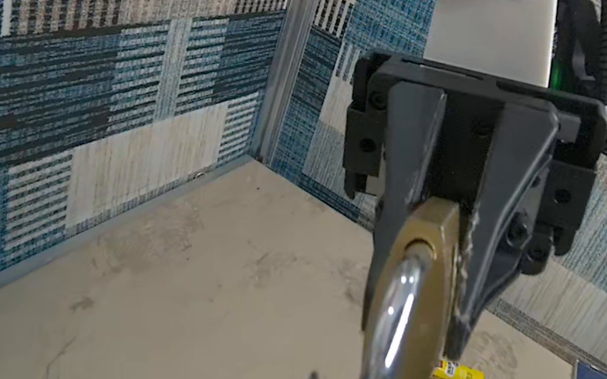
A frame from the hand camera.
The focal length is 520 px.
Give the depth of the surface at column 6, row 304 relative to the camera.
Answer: 64.7 cm
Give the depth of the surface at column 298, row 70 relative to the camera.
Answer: 93.0 cm
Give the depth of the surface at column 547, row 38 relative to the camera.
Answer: 16.7 cm
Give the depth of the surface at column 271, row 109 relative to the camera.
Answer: 96.5 cm
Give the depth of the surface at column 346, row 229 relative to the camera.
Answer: 87.8 cm
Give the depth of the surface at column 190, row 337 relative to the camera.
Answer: 66.2 cm
